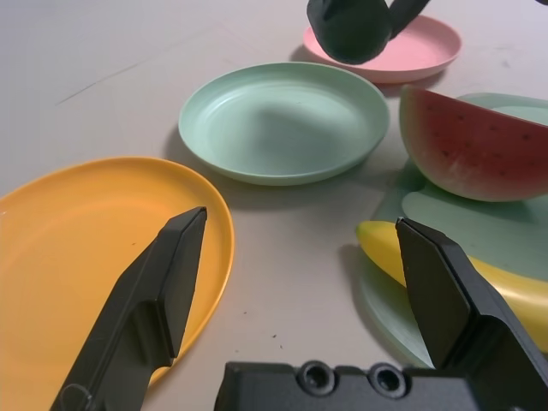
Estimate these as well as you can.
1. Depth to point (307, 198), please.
Approximately 275 millimetres
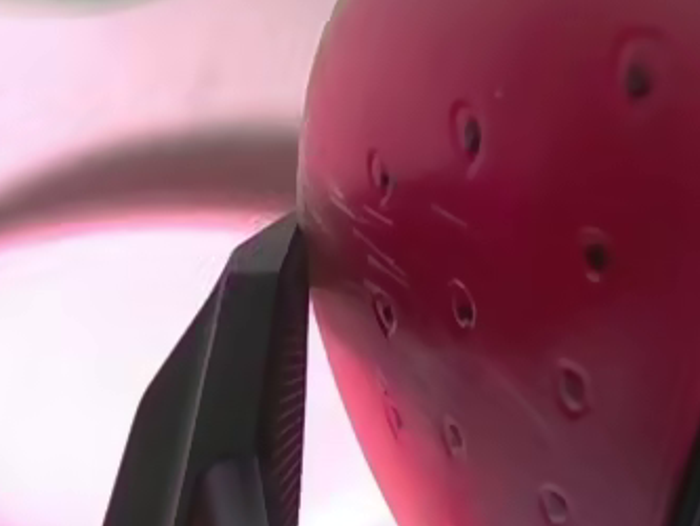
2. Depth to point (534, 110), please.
Approximately 75 millimetres
